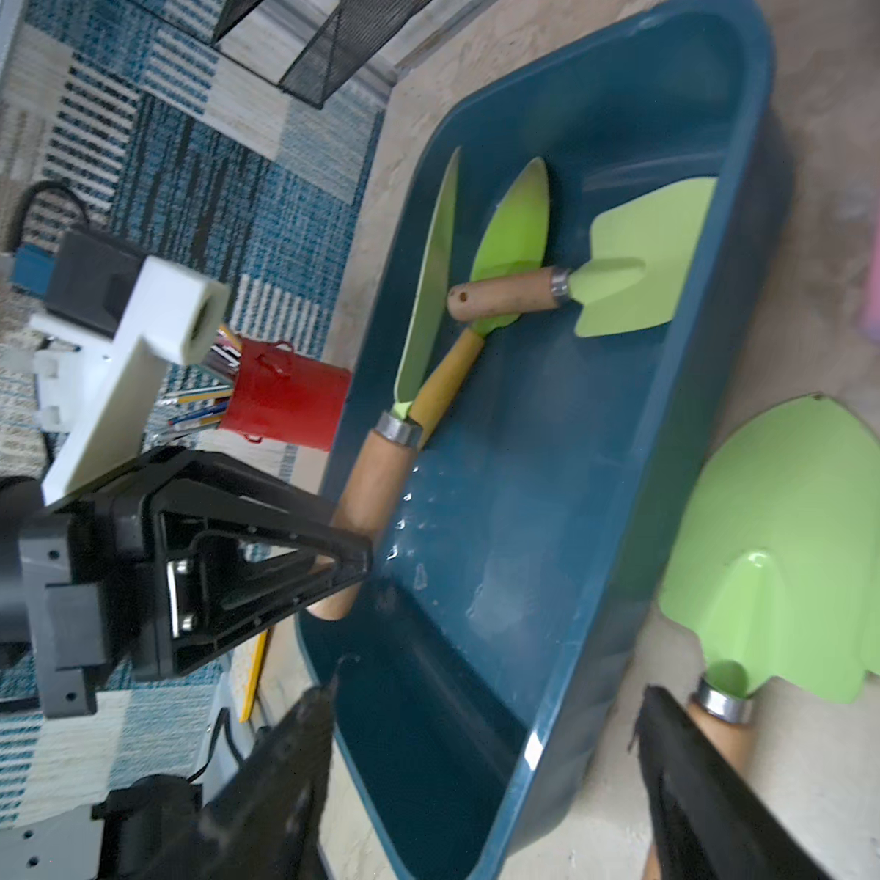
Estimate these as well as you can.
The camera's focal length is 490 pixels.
Does the yellow handle at (447,377) appear on the right-hand side relative to the gripper?

No.

